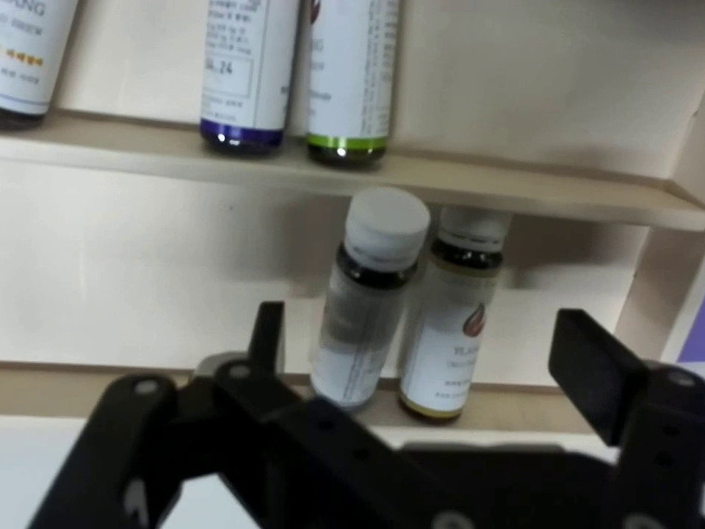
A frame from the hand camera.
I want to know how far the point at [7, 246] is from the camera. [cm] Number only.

16.9

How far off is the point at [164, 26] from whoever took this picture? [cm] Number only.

15.2

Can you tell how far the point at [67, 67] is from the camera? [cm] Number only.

15.1

